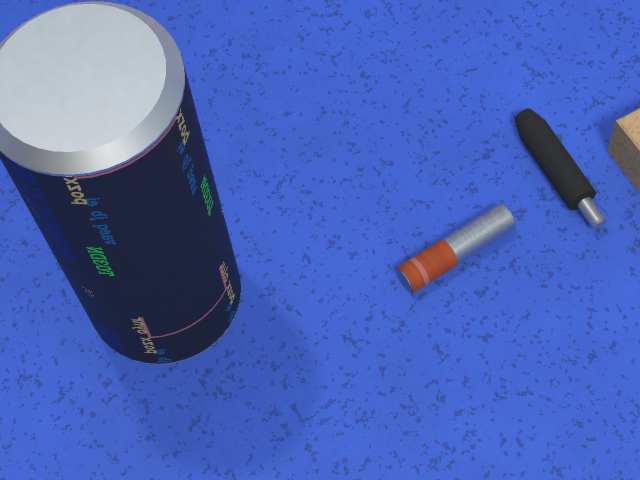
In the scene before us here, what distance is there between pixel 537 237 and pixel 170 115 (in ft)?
0.561

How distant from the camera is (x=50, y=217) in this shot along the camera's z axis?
325 millimetres

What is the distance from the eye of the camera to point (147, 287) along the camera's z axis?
1.175 ft

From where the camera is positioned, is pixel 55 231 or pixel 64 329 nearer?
pixel 55 231

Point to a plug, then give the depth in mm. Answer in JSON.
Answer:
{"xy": [558, 165], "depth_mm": 429}

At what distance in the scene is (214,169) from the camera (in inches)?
17.68

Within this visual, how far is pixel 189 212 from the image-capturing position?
34.0cm

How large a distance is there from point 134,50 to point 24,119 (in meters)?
0.033

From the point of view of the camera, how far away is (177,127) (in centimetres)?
31.0

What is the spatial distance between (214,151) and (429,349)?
11.1 centimetres

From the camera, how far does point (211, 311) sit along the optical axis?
0.394 m

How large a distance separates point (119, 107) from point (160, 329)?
4.05 inches

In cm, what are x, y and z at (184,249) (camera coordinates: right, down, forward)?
(-3.9, 0.3, 35.1)

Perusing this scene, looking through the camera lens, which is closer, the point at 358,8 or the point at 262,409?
the point at 262,409

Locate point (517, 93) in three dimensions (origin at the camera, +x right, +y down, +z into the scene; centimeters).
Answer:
(7.4, -5.5, 45.7)

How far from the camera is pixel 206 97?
1.522 feet

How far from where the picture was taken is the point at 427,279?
416 millimetres

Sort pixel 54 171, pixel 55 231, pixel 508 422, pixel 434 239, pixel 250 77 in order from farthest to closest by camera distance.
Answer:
pixel 250 77
pixel 434 239
pixel 508 422
pixel 55 231
pixel 54 171
